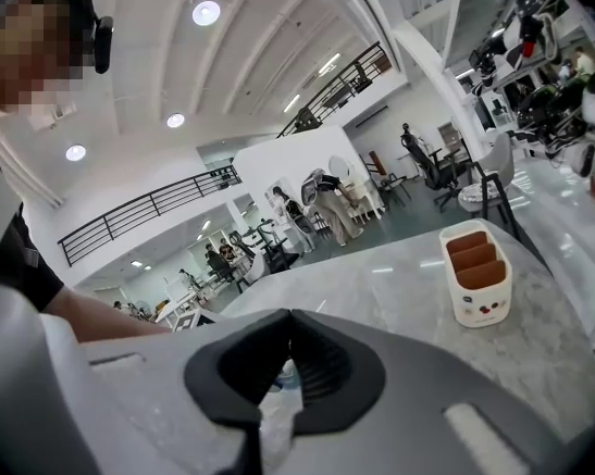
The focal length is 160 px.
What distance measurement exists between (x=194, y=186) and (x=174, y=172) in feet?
2.887

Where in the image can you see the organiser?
(481, 275)

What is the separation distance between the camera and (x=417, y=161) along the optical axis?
1893 millimetres

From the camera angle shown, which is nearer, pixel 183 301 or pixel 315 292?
pixel 315 292

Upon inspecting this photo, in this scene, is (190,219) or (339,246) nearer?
(339,246)

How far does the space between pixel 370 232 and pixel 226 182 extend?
5589mm

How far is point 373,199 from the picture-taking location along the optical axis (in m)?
3.153

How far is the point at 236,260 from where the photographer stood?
18.236 feet

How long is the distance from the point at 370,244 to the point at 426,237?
2113mm

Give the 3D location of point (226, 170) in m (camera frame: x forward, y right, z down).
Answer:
(6.099, -2.925, -2.795)

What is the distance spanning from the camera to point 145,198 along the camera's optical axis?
3.850 metres

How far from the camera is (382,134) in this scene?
442.8 centimetres

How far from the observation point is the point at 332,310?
1.460 ft

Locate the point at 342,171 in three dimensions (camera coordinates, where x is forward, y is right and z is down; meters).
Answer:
(3.526, 1.036, -1.514)

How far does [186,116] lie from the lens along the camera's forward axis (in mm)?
4883

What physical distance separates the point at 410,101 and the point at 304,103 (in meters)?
5.547

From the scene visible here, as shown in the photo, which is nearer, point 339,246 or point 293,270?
point 293,270

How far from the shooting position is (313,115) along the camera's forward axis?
4.798 meters
